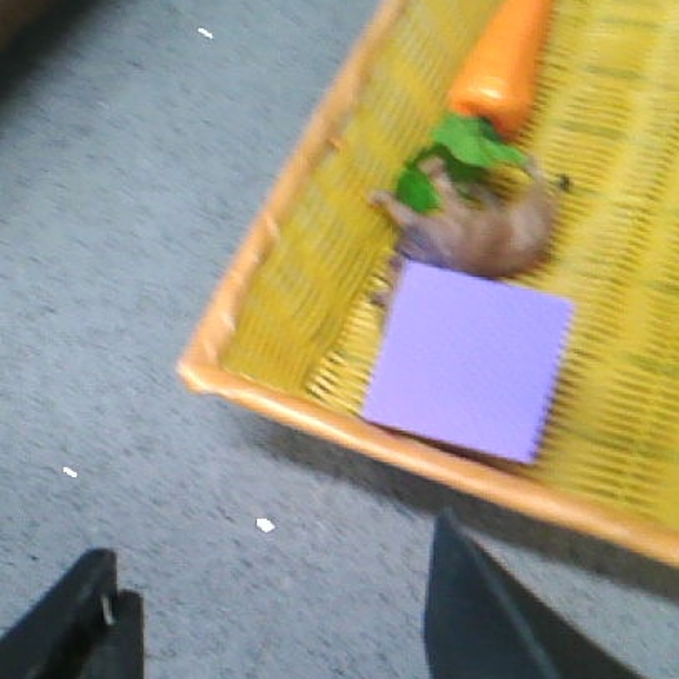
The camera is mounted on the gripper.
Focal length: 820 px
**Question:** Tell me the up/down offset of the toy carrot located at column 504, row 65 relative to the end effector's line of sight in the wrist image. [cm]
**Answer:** Up 7.2 cm

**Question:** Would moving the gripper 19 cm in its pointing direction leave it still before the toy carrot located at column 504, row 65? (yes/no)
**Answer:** Yes

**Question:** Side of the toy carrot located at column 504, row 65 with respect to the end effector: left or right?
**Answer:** Right

